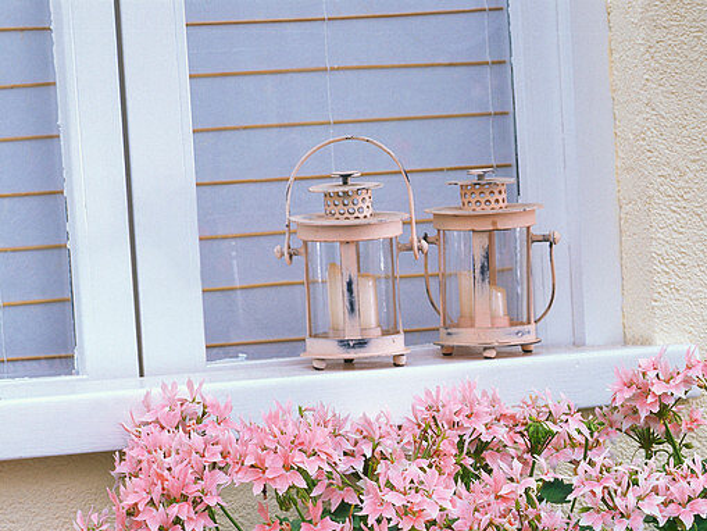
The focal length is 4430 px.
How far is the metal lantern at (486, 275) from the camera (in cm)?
356.8
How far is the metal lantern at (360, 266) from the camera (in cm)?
351.5
